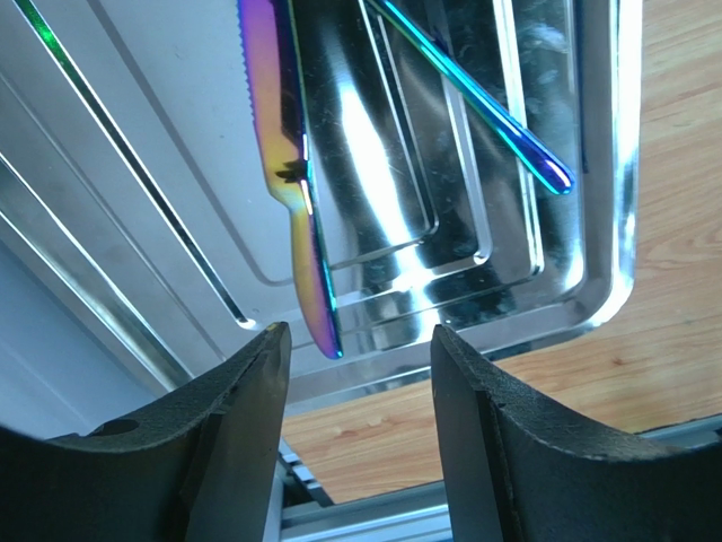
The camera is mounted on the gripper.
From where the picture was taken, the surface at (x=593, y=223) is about 228 mm away.
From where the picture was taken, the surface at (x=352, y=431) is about 324 mm away.
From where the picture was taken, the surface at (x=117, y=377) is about 271 mm away.
